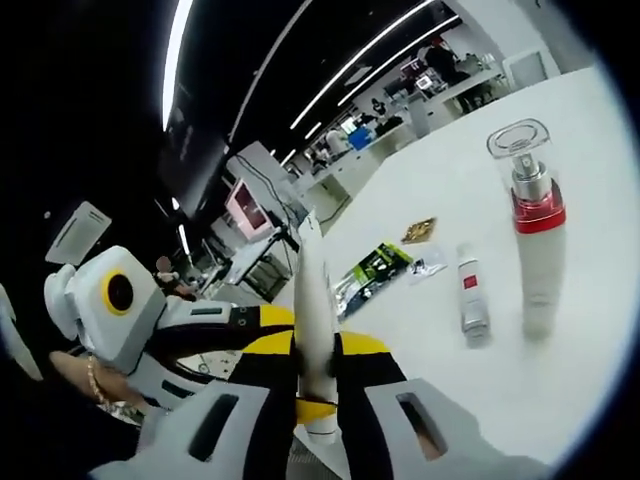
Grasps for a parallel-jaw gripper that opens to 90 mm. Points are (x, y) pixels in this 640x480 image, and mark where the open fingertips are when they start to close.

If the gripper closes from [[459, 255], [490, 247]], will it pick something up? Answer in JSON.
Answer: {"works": false, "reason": "off_balance"}

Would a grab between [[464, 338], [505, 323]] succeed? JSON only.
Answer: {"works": false, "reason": "off_balance"}

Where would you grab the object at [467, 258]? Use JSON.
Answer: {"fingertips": [[455, 294], [494, 281]]}

